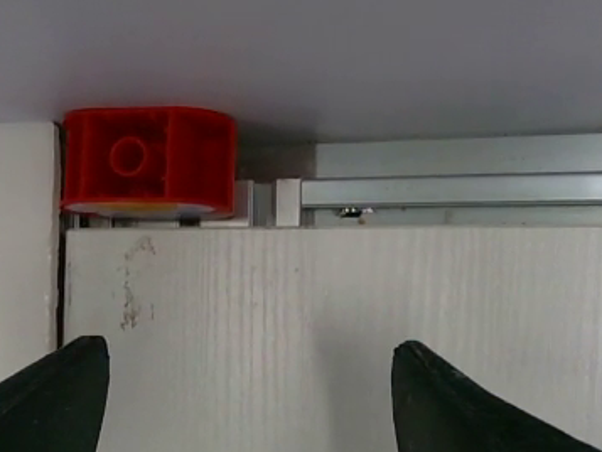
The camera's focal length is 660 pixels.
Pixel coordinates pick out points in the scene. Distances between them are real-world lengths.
Query: How far does the spot at pixel (596, 176) sit from the spot at pixel (572, 316)?
Result: 51 millimetres.
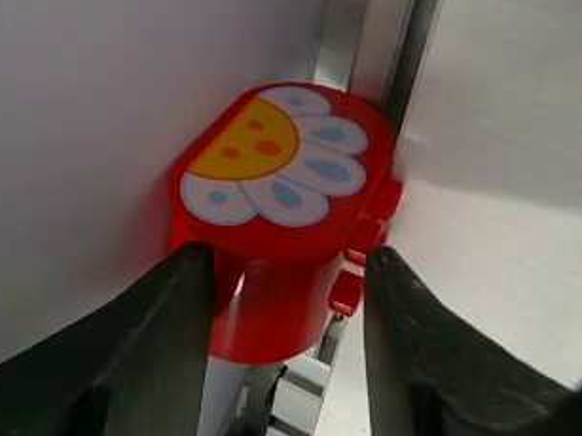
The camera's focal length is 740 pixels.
Query: How far does the spot at pixel (501, 353) sit from the spot at pixel (414, 143)?
Result: 76 millimetres.
